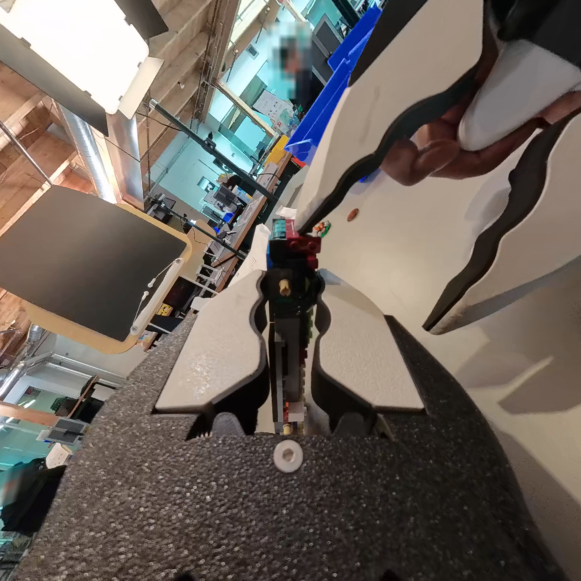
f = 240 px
In this image, the depth of the small toy-brick model at [293, 251] is roughly 11 centimetres.
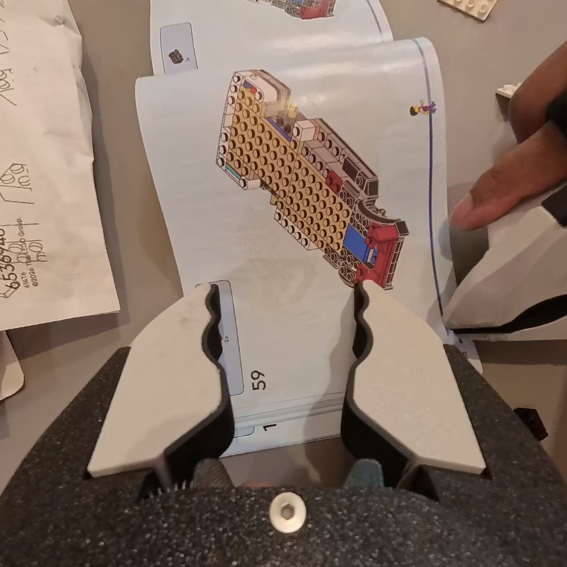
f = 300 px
In this image, the depth of the open instruction booklet at [280, 297] is roughly 14 centimetres.
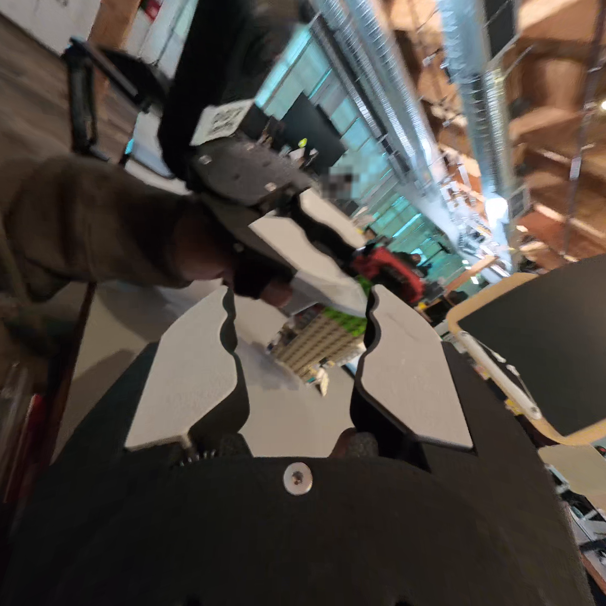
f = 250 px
In this image, the depth of the surface at [200, 85] is roughly 13 centimetres.
